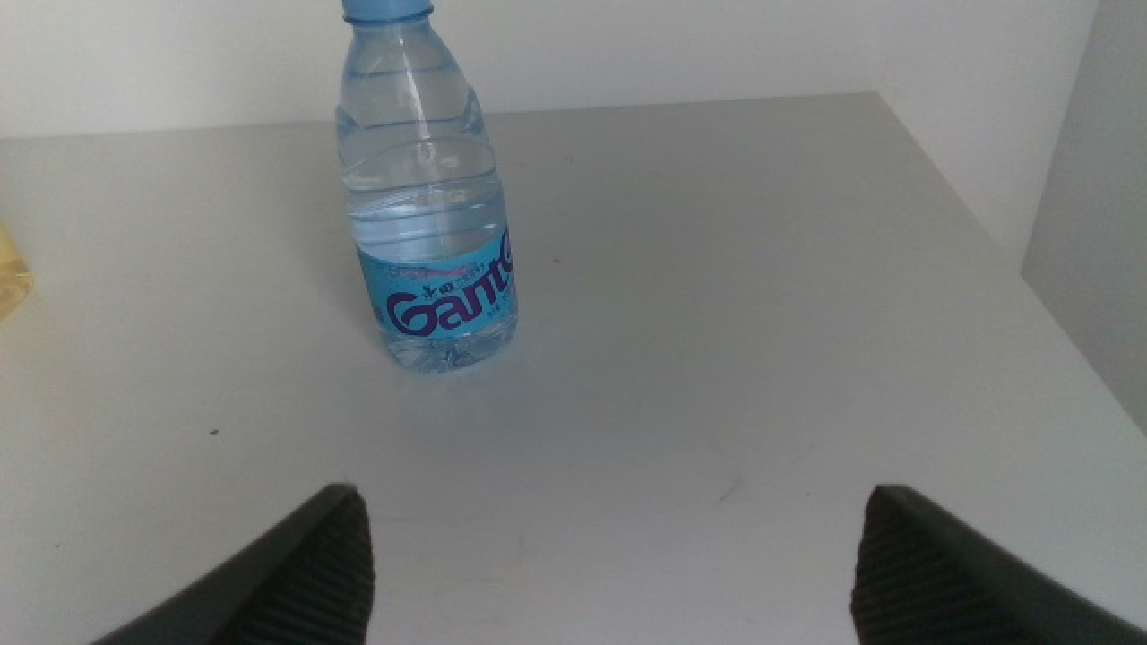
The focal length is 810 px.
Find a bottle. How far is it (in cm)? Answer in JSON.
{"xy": [416, 153], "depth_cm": 31.4}
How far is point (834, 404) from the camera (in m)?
0.33
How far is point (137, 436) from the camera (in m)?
0.34
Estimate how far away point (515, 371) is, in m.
0.37
